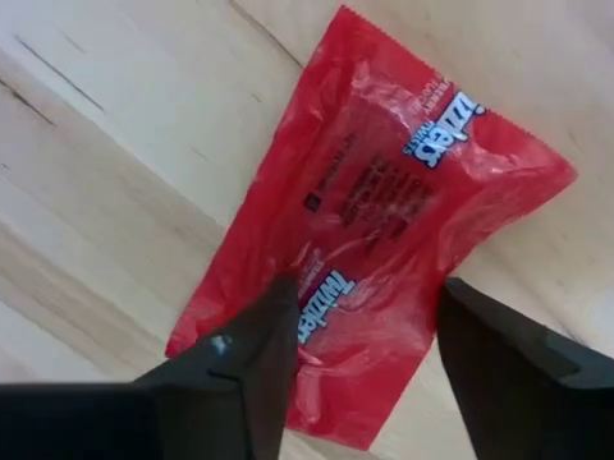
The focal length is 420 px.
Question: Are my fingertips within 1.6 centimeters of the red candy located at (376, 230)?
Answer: No.

